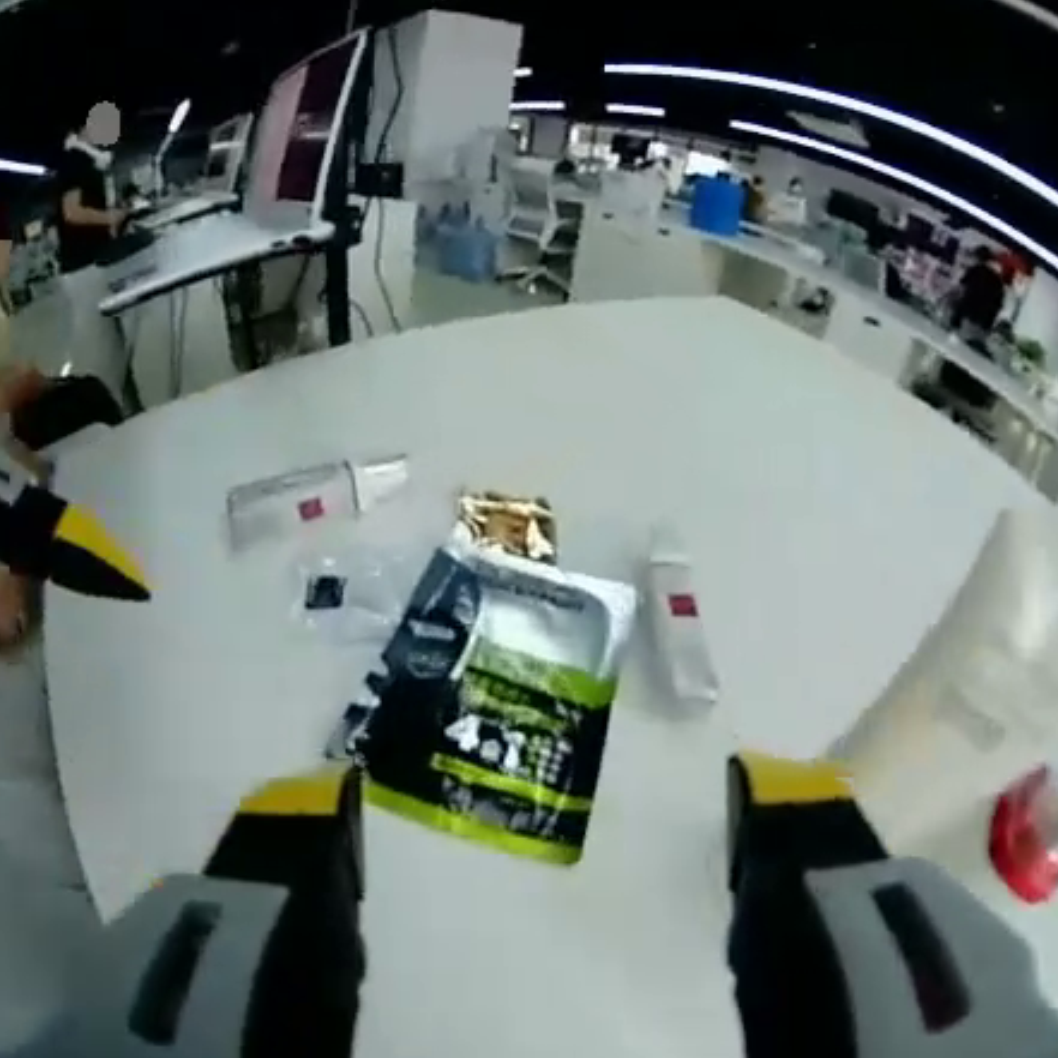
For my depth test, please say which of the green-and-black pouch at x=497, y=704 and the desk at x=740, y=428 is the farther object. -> The desk.
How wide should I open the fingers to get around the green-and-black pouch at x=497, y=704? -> ~11.2 cm.
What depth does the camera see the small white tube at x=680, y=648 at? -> ~22.6 cm.
